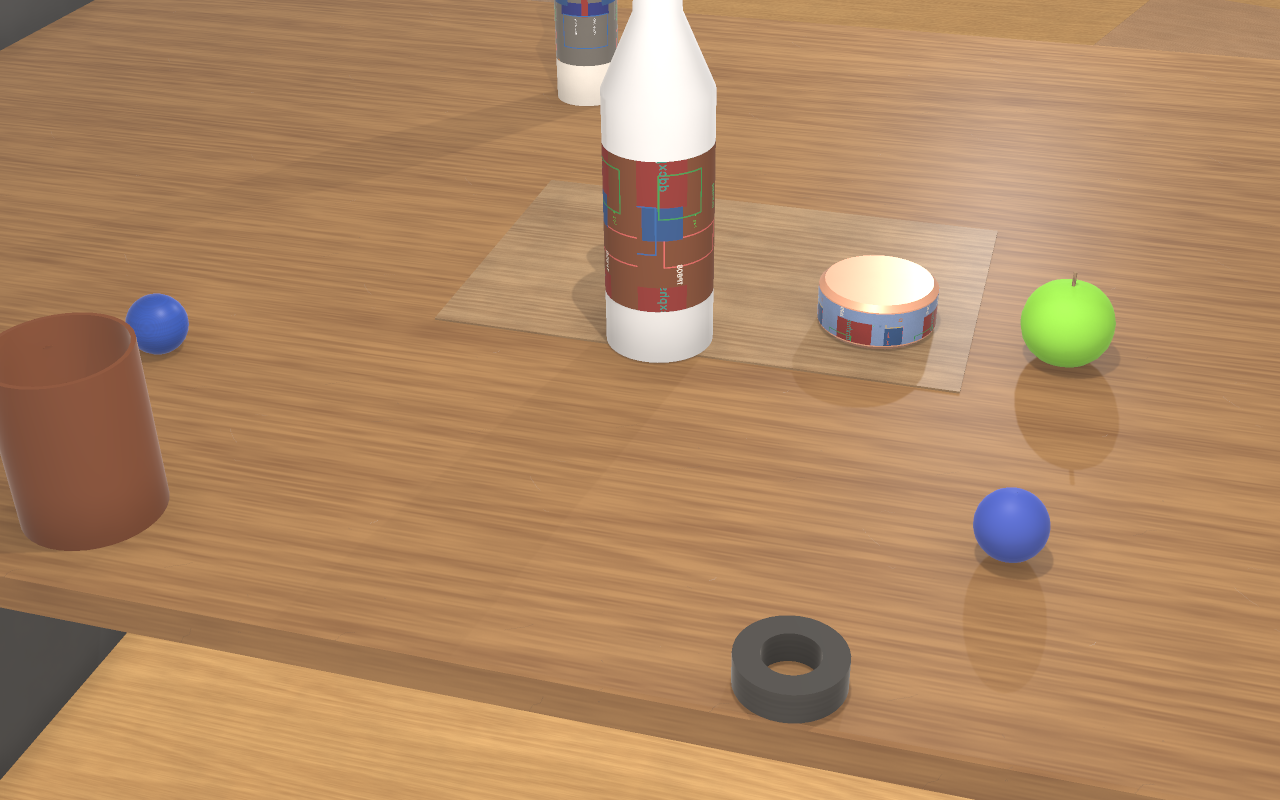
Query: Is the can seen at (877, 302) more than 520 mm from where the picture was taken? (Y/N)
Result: Y
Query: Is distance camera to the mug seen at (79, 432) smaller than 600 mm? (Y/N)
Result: N
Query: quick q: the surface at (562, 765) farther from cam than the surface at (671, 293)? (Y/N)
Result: Y
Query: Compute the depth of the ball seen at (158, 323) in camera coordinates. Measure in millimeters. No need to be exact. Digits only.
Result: 1062
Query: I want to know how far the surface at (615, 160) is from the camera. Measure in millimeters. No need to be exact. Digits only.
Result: 1001
